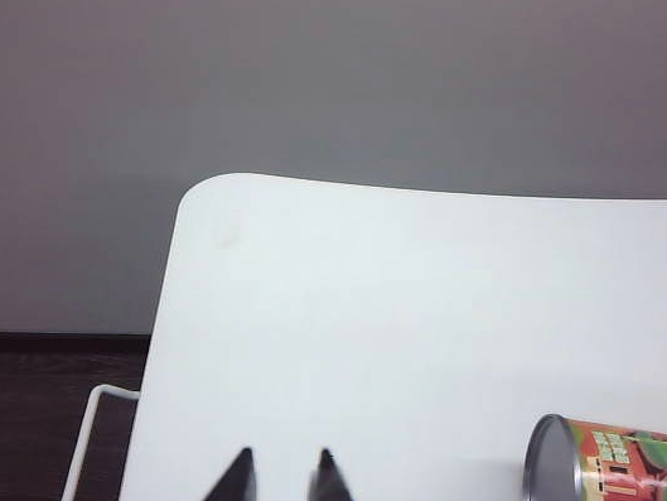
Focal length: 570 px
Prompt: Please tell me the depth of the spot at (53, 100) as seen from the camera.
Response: 75.8 cm.

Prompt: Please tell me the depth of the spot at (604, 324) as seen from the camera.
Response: 37.4 cm.

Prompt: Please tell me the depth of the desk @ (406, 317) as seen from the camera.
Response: 36.6 cm.

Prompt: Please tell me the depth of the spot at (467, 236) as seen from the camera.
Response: 43.0 cm.

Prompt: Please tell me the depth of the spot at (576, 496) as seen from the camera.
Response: 22.1 cm.

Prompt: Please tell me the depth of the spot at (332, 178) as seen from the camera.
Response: 86.0 cm.

